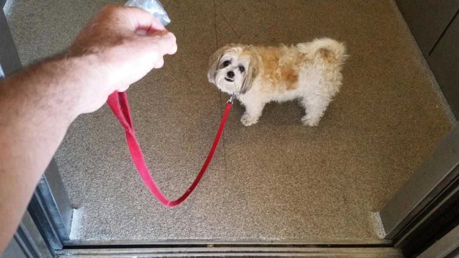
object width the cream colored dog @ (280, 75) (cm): 20
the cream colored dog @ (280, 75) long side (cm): 47
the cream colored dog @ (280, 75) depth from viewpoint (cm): 221
